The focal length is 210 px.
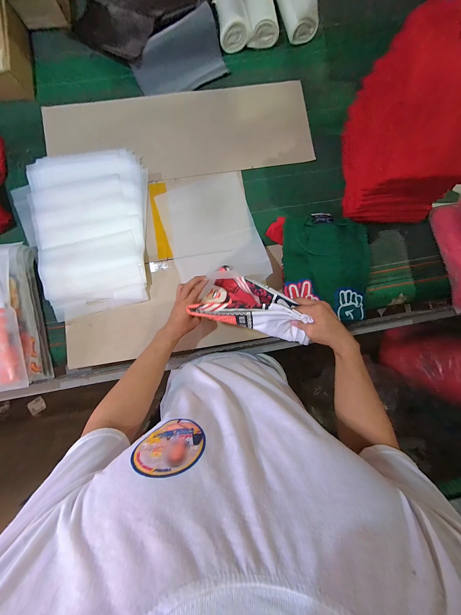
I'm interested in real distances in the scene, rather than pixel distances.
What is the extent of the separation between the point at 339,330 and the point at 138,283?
499 mm

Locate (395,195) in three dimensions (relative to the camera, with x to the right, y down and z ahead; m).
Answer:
(0.412, -0.279, 0.515)

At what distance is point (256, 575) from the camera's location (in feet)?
0.452

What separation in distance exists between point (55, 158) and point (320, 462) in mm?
901

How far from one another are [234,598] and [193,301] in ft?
1.335

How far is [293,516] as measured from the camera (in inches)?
6.76

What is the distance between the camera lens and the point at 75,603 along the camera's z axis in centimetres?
12.9

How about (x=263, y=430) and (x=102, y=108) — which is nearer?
(x=263, y=430)

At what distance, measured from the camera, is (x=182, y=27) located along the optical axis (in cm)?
56.6

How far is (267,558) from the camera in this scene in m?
0.146

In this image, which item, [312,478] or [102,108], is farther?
[102,108]

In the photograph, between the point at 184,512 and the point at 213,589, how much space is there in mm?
47

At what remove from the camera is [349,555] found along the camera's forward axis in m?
0.150

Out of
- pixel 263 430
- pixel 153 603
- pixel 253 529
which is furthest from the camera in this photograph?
pixel 263 430

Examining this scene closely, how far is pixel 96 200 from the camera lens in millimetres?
562

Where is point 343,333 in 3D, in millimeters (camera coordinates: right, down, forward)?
(214, 49, 391)

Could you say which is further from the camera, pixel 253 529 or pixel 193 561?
pixel 253 529

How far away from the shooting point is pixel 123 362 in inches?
22.58

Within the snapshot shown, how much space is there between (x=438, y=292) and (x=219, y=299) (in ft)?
2.085

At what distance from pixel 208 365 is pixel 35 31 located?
1073 mm

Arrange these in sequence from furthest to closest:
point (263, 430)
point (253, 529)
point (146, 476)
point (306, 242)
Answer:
point (306, 242) > point (263, 430) > point (146, 476) > point (253, 529)

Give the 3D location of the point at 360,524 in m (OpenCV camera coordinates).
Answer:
(0.107, 0.178, 0.169)

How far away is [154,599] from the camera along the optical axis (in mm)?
127
